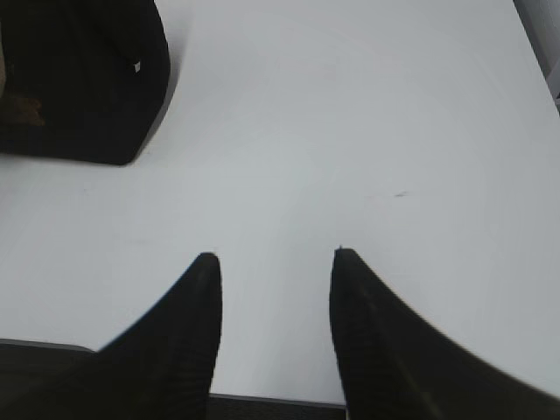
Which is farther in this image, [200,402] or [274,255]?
[274,255]

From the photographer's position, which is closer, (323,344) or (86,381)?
(86,381)

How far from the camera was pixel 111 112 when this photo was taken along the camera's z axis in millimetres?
401

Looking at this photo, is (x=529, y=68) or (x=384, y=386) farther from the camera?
(x=529, y=68)

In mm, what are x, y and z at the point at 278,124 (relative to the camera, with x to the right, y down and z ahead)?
(-3, -73, 451)

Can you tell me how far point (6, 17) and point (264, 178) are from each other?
0.243 metres

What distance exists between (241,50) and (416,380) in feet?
1.629

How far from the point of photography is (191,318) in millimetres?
84

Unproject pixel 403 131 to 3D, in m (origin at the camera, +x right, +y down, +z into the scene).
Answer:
(0.127, -0.065, 0.448)

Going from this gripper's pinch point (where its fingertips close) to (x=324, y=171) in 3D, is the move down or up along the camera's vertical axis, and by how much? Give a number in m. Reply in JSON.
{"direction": "up", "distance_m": 0.047}

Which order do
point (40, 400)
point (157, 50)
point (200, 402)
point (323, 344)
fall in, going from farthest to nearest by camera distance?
point (157, 50), point (323, 344), point (200, 402), point (40, 400)

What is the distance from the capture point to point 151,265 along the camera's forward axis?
36.3 cm

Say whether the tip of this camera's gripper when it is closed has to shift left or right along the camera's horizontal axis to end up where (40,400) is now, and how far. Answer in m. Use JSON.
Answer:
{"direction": "left", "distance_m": 0.031}

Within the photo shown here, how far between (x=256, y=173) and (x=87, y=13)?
19.7 cm

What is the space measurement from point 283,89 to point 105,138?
19.4cm

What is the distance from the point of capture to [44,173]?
0.412 meters

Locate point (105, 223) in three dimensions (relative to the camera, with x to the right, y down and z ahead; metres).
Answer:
(-0.157, 0.026, 0.384)

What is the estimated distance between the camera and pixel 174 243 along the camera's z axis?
1.229 ft

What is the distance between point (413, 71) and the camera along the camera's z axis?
49.9 cm

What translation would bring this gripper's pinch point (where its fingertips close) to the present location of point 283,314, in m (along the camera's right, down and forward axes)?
(0.002, 0.071, 0.221)

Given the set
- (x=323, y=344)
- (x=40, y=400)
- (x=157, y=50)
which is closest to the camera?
(x=40, y=400)

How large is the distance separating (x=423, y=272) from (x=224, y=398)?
18.7 centimetres

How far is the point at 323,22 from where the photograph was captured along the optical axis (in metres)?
0.546

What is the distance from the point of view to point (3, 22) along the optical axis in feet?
1.085

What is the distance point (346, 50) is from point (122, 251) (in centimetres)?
34.2

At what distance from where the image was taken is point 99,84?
389 mm

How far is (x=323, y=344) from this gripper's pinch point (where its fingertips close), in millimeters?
230
